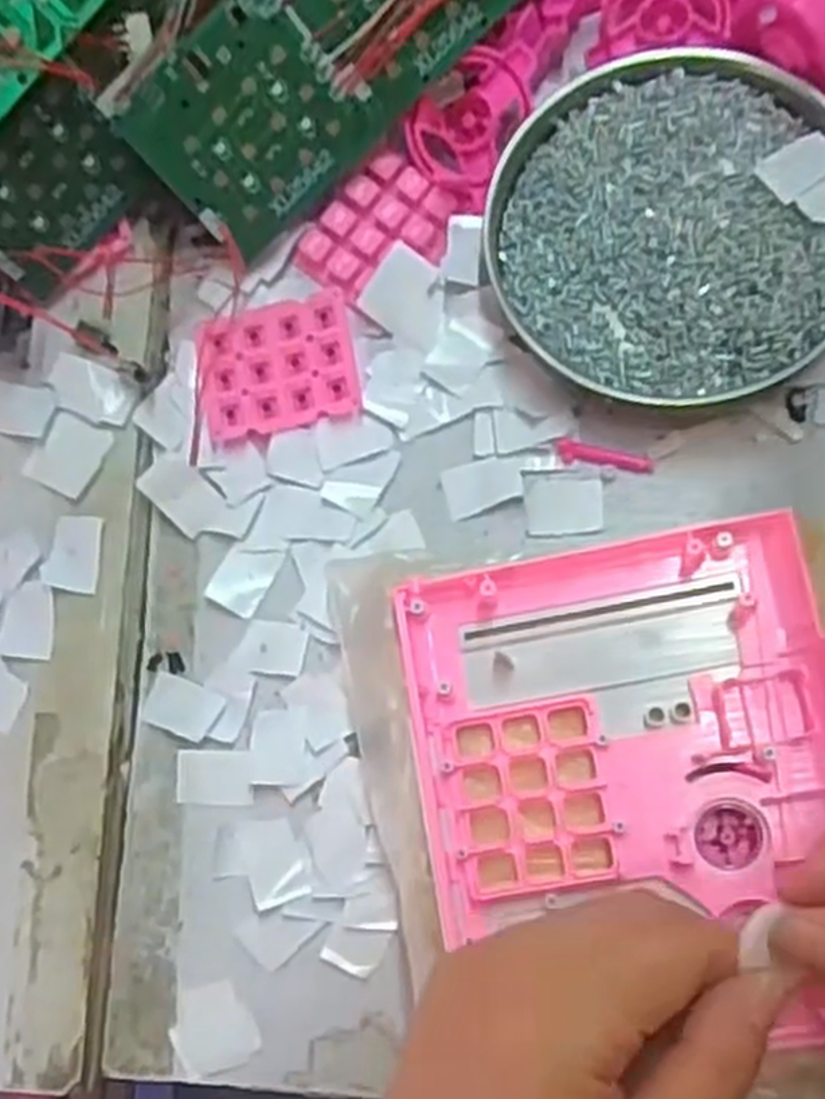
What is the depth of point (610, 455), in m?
0.39
